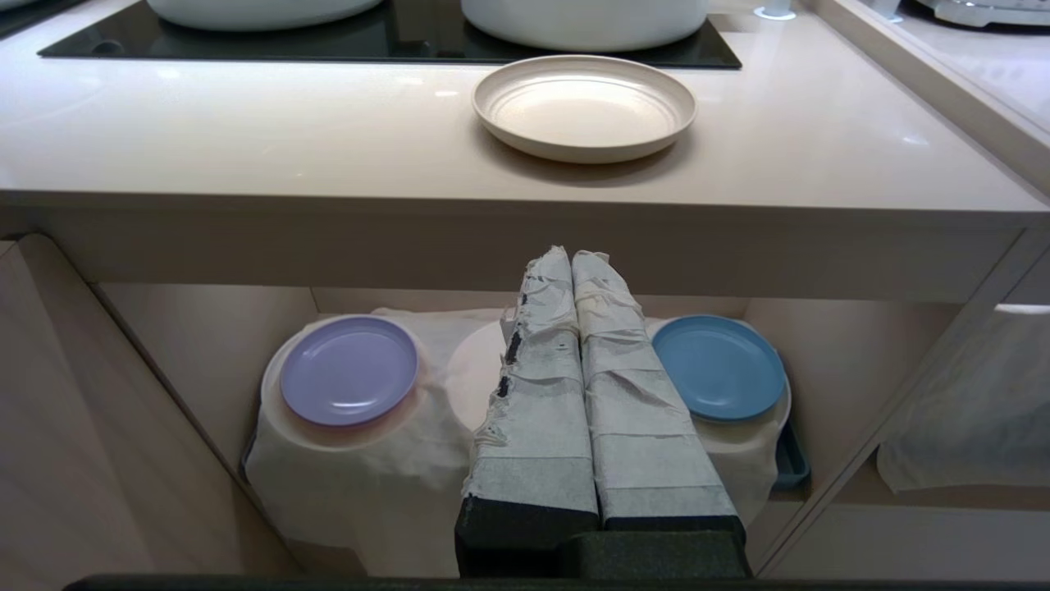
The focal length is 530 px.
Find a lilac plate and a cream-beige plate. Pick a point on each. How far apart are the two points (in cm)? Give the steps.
Lilac plate: at (349, 370), depth ≈ 81.3 cm
Cream-beige plate: at (583, 105), depth ≈ 52.7 cm
Gap across the image ≈ 44.4 cm
Depth gap = 81.3 - 52.7 = 28.6 cm
Straight-line distance = sqrt(gap across the image^2 + depth gap^2) = sqrt(44.4^2 + 28.6^2) = 52.8 cm
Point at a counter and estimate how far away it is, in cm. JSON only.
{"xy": [246, 139], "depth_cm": 47.2}
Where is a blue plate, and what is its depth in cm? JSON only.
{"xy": [718, 366], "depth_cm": 82.2}
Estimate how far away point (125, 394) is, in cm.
54.9
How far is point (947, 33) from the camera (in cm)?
72.1
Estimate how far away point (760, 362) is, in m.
0.82
